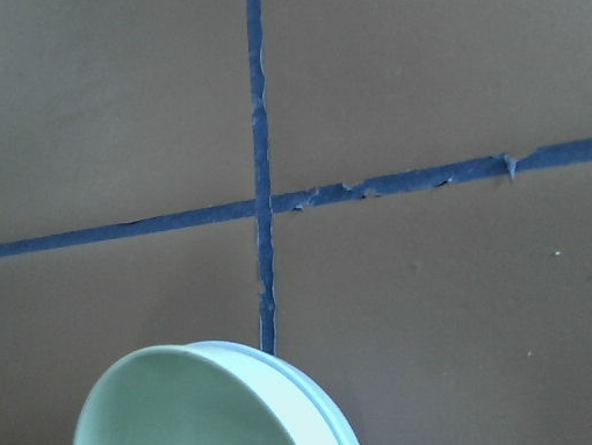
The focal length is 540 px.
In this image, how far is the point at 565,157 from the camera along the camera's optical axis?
0.240 m

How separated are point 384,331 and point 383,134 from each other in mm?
100

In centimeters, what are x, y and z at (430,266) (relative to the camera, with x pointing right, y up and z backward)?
(6.4, -2.1, -25.8)

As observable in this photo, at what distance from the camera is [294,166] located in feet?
0.975

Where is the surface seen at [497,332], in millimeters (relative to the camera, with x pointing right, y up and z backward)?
(89, -49, -241)

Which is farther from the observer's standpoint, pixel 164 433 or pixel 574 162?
pixel 164 433

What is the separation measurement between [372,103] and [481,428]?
6.45 inches

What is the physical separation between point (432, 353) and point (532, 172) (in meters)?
0.094

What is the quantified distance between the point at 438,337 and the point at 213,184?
0.505 feet

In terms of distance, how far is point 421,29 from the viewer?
10.94 inches

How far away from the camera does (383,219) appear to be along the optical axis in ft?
0.889

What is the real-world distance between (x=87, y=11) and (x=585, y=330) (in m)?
0.380

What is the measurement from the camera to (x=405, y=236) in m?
0.265

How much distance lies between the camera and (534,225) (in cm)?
24.1

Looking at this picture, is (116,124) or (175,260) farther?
(116,124)

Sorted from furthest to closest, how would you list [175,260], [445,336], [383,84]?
[175,260]
[383,84]
[445,336]

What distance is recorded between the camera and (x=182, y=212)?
12.83 inches

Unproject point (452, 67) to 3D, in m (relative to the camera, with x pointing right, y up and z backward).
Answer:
(0.077, 0.077, -0.268)

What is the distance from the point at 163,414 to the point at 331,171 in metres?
0.150

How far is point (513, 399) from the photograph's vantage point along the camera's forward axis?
23.4cm

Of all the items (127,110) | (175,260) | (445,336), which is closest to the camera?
(445,336)

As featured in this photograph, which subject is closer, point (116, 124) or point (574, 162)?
point (574, 162)

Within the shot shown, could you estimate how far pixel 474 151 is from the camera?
0.257 metres
